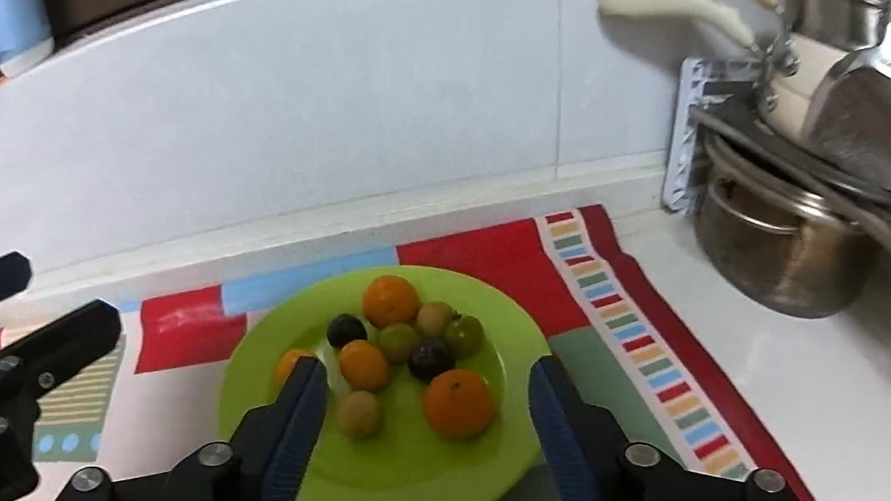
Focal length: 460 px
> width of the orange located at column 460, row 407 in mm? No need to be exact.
40mm.
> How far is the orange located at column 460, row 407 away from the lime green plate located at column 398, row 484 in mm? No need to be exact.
56mm.
